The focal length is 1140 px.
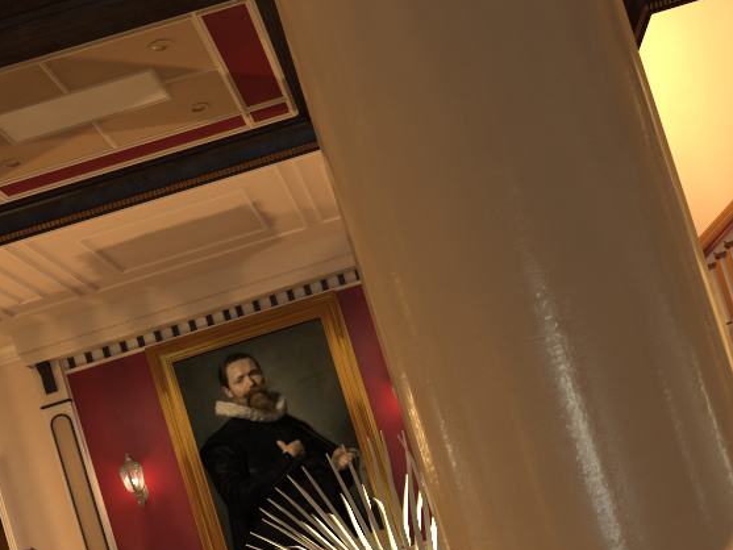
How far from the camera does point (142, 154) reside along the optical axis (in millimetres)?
10739

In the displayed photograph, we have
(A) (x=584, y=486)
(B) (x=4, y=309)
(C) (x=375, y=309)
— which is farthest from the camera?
(B) (x=4, y=309)

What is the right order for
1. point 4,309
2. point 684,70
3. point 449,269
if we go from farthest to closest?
point 684,70
point 4,309
point 449,269

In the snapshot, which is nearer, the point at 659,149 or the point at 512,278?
the point at 512,278

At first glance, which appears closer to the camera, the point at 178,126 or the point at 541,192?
the point at 541,192

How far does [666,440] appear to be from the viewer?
101 cm

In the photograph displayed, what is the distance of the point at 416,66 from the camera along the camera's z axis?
1120mm

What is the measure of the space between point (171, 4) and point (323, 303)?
7574 millimetres

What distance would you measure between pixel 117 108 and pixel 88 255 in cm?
376

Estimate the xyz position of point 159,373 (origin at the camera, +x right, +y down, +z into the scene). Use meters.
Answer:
(-2.61, 1.28, 15.09)

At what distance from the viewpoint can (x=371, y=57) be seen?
1.15 metres

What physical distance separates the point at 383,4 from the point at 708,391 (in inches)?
18.8

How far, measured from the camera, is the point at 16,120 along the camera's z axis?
9479 millimetres

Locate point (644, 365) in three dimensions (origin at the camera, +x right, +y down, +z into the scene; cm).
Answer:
(25, 8, 103)

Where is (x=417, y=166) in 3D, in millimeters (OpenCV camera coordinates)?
(48, -100, 1111)

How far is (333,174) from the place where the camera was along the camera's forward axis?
1.23 metres

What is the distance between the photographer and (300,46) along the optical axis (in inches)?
48.9

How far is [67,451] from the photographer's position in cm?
1492

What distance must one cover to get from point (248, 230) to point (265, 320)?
1639 mm

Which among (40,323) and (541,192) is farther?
(40,323)

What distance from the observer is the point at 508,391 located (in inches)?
41.2

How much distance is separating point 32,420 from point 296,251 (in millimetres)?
4085

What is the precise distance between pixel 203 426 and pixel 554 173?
1419 cm
